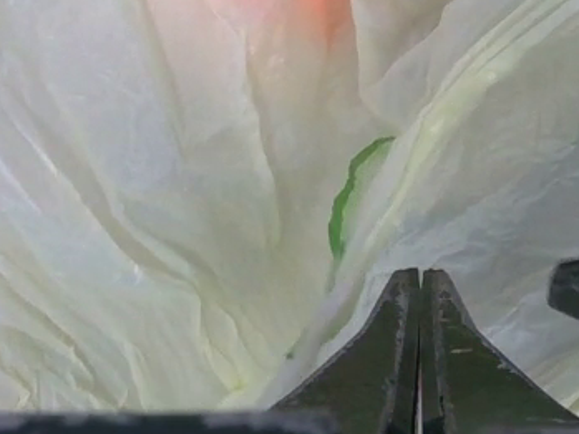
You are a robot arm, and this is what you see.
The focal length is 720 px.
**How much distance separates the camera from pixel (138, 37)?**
15.0 centimetres

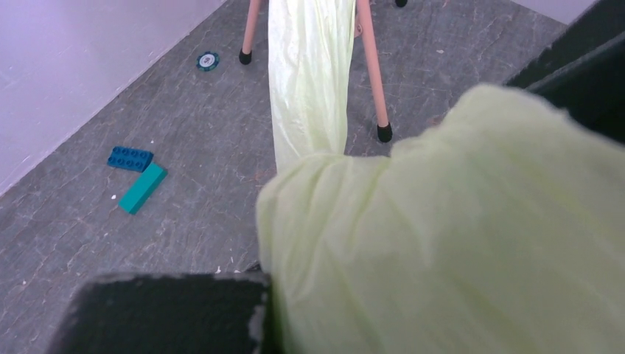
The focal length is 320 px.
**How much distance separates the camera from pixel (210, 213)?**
43.6 centimetres

